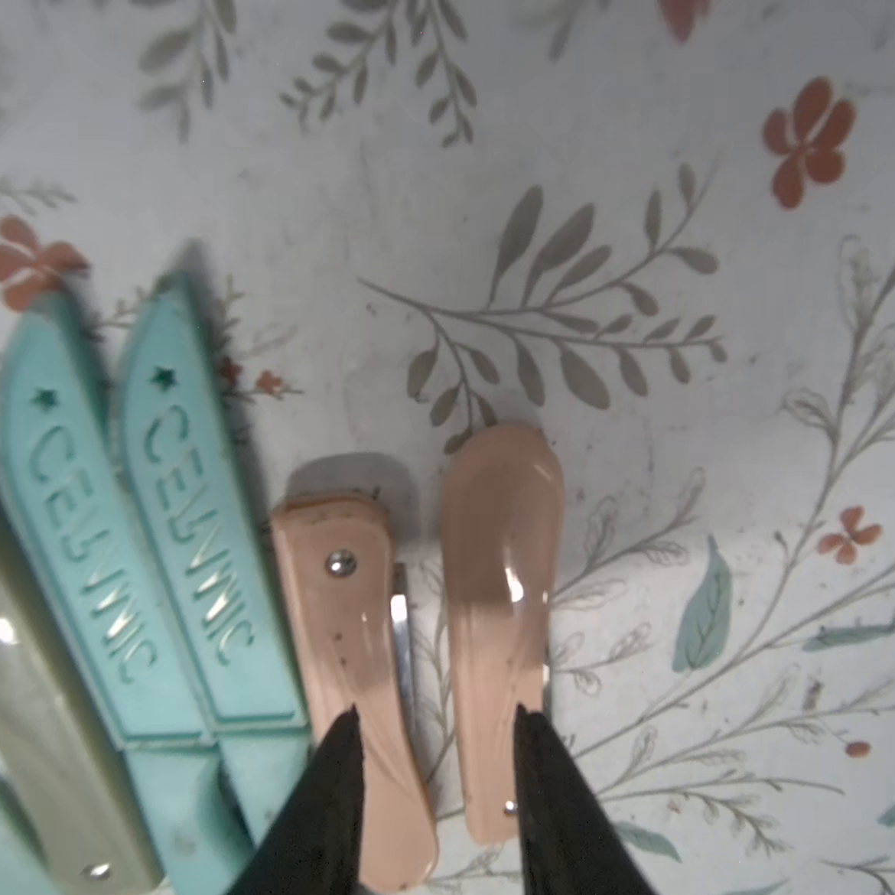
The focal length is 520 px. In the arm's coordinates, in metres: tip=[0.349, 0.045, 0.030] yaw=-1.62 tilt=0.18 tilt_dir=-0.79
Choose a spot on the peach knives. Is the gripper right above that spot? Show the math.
Peach knives: pixel (340, 620)
Going straight down, the gripper lands at: (438, 657)
Error right in the image ≈ -0.020 m
Error up in the image ≈ 0.018 m
Image right, in the arm's axes = (cos(yaw), sin(yaw)) = (cos(-1.62), sin(-1.62)) = (-0.049, -0.999)
Image up, in the arm's axes = (-sin(yaw), cos(yaw)) = (0.999, -0.049)
Move = error right × image right + error up × image up = -0.020 × (-0.049, -0.999) + 0.018 × (0.999, -0.049) = (0.019, 0.019) m
Goal = tip + move = (0.349, 0.045) + (0.019, 0.019) = (0.368, 0.064) m
Distance to move = √(0.019² + 0.019²) = 0.027 m
Lined up (within 0.02 m)? 0.027 ≥ 0.02, so no
